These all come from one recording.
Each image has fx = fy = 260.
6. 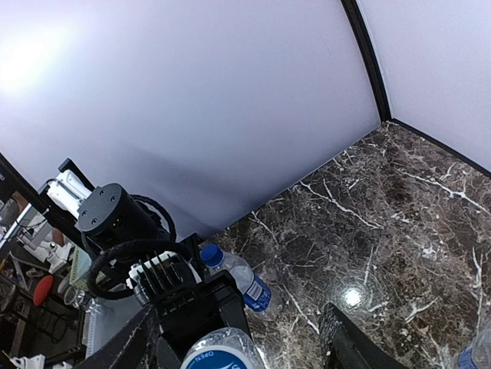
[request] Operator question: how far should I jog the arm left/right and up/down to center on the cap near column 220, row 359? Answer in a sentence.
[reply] 0.007 meters to the left and 0.006 meters down should do it.
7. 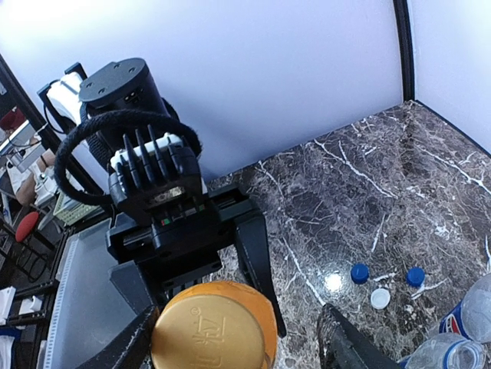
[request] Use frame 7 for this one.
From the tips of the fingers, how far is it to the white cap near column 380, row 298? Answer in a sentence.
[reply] It measures 0.352 meters.
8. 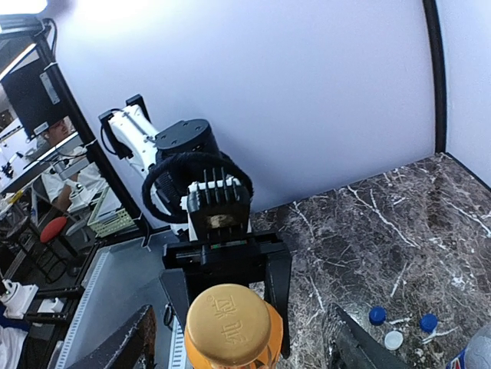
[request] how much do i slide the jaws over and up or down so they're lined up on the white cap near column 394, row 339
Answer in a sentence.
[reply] Move 0.256 meters to the right and 0.282 meters down.
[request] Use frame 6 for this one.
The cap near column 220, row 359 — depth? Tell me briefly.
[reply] Looks like 0.082 meters.
